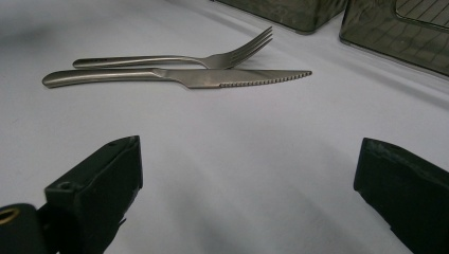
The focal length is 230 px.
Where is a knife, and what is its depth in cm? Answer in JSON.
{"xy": [195, 78], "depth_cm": 18.5}
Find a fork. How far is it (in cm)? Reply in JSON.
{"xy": [220, 60], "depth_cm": 19.5}
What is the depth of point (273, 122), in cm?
15.2
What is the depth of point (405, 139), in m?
0.13
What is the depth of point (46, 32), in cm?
28.0
